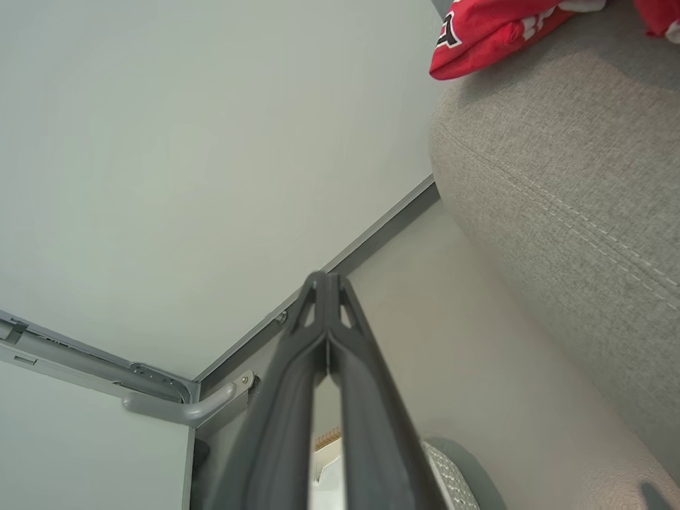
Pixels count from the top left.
Checking point (282, 205) against point (8, 30), the farther from the camera turns out to be point (282, 205).
Of the two, point (590, 148) and point (445, 371), the farther is point (445, 371).
A straight line from point (282, 205) to point (445, 371) would be 16 in long.
Going straight from point (620, 129) to point (351, 363) covers 8 in.
Point (363, 262) is at a depth of 33 in.
Between point (363, 262) and point (8, 30), the distance is 29 in.
